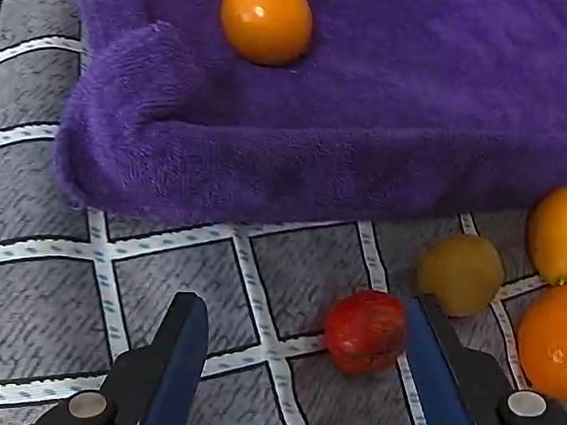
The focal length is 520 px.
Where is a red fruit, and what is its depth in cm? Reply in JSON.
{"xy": [366, 333], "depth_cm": 13.3}
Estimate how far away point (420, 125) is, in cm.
19.4
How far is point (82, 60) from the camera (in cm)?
16.9
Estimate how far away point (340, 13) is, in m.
0.216
